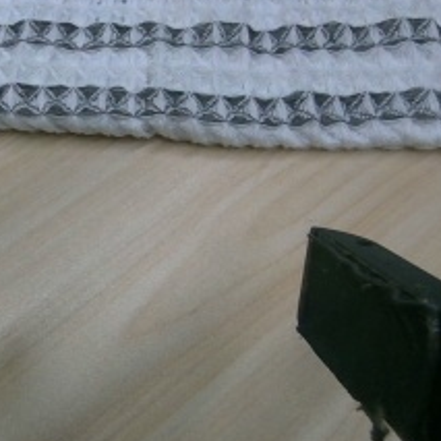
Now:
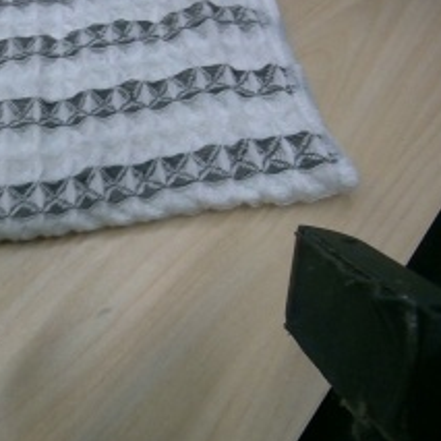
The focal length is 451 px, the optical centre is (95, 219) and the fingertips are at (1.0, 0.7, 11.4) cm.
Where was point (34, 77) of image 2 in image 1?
[238, 7]
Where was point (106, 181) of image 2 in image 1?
[316, 105]
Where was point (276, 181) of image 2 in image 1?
out of view
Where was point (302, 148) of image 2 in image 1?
out of view
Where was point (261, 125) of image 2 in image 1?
out of view
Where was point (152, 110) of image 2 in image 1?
[354, 51]
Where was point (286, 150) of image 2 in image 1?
out of view
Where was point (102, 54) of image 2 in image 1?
out of view
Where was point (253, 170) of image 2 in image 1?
out of view
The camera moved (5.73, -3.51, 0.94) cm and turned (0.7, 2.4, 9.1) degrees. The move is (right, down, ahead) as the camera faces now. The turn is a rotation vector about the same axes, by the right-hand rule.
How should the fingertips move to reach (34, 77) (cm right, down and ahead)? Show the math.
Match in image 1: (238, 7)
Lens distortion: small
With the camera's turn undone = (238, 7) rotated by (-0.7, -2.4, -9.1) degrees = (183, -2)
Shift in x = 183 - 34 = 149 px
Pixels from centre = 183 - 95 = 88 px
Depth = (focal length * move right - pixels from centre * move ahead) / shift = (451 * 5.73 - 88 * 0.94) / 149 = (2584.23 - 82.72) / 149 = 2501.51 / 149 = 16.8 cm
Right of the camera = (x - centre x) * depth / focal length = (34 - 95) * 16.8 / 451 = -2.3 cm
Down from the camera = (y - centre y) * depth / focal length = (77 - 219) * 16.8 / 451 = -5.3 cm
From the fingertips = (right, down, depth) - fingertips = (-2.3, -5.3, 16.8) - (1.0, 0.7, 11.4) = (-3.3, -6.0, 5.4) cm
Between the fingers? no
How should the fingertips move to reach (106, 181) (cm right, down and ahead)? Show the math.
Match in image 1: (316, 105)
Lens distortion: small
With the camera's turn undone = (316, 105) rotated by (-0.7, -2.4, -9.1) degrees = (273, 82)
Shift in x = 273 - 106 = 167 px
Pixels from centre = 273 - 95 = 178 px
Depth = (focal length * move right - pixels from centre * move ahead) / shift = (451 * 5.73 - 178 * 0.94) / 167 = (2584.23 - 167.32) / 167 = 2416.91 / 167 = 14.5 cm
Right of the camera = (x - centre x) * depth / focal length = (106 - 95) * 14.5 / 451 = 0.4 cm
Down from the camera = (y - centre y) * depth / focal length = (181 - 219) * 14.5 / 451 = -1.2 cm
From the fingertips = (right, down, depth) - fingertips = (0.4, -1.2, 14.5) - (1.0, 0.7, 11.4) = (-0.6, -1.9, 3.1) cm
Between the fingers? no
